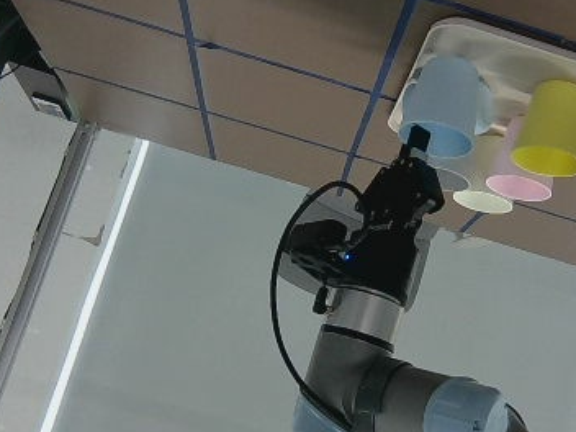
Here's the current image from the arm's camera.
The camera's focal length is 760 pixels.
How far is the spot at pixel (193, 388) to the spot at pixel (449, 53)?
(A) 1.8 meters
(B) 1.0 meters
(A) 1.8 meters
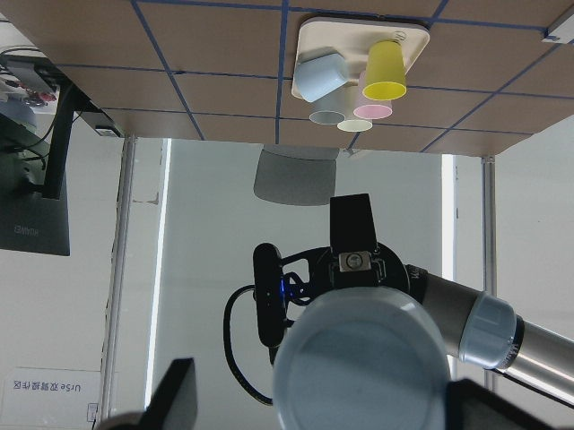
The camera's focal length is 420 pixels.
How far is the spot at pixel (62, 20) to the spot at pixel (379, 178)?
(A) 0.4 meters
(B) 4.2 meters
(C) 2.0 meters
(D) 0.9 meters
(C) 2.0 meters
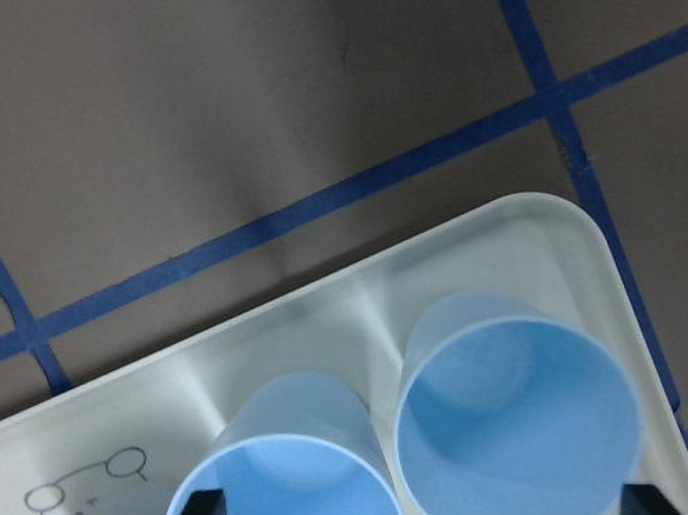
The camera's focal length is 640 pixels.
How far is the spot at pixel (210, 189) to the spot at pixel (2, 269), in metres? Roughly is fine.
0.1 meters
